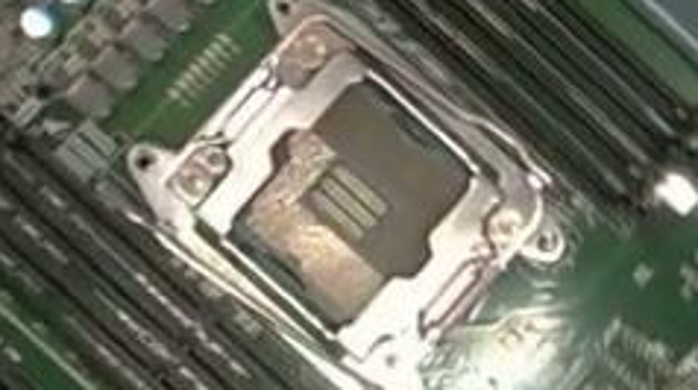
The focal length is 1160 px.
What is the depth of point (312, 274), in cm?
30.4
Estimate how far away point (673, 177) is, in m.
0.295
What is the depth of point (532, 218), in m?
0.307
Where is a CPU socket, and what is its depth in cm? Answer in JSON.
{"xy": [350, 203], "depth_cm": 30.6}
